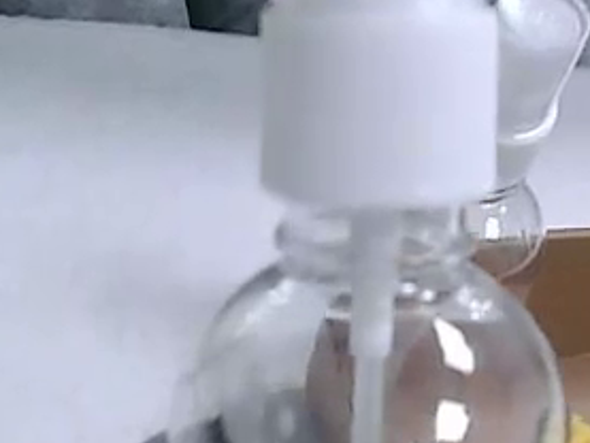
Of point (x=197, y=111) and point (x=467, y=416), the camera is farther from point (x=197, y=111).
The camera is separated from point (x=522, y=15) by 178 mm.
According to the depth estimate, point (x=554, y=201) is 381 mm from the camera.
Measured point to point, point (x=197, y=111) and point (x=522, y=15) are 247 mm apart.
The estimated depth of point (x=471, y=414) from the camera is 90 mm.
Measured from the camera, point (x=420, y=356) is 90 mm away.
